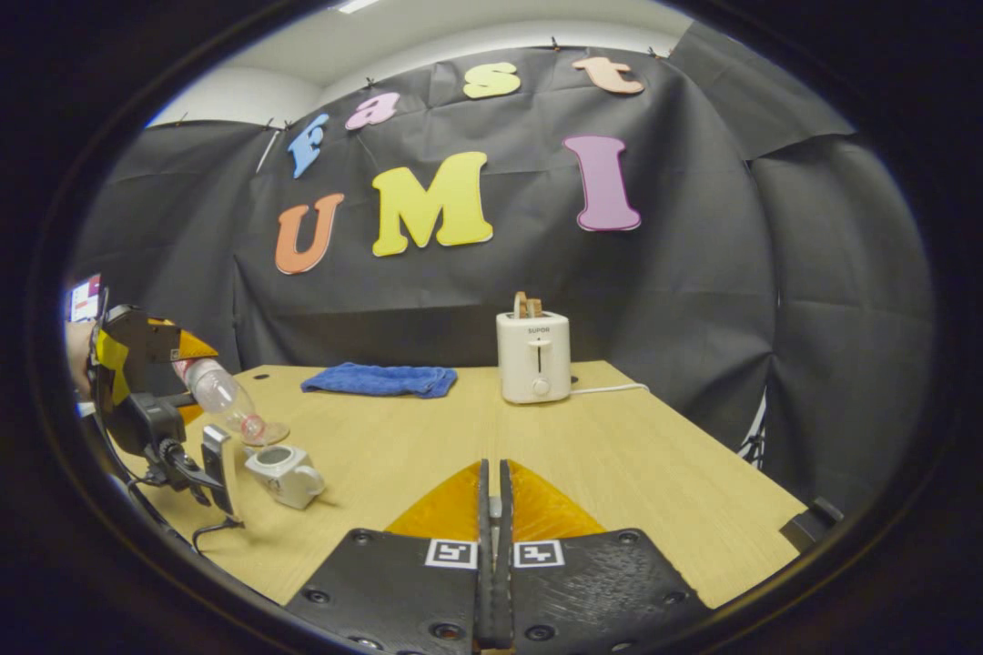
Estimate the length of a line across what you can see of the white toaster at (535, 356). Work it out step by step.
Actual size ≈ 12.8 cm
Edge pixels: (498, 359), (569, 355)
Size in pixels = √((569 − 498)² + (359 − 355)²) = 71 px
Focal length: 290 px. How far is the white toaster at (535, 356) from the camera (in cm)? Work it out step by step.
Depth = focal length × actual size / size in pixels = 290 × 12.8 / 71 = 52.3 cm
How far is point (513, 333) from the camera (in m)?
0.498
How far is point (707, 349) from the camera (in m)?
0.600
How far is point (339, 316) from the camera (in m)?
0.803
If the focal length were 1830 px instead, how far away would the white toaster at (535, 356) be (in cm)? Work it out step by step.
Depth = focal length × actual size / size in pixels = 1830 × 12.8 / 71 = 329.9 cm
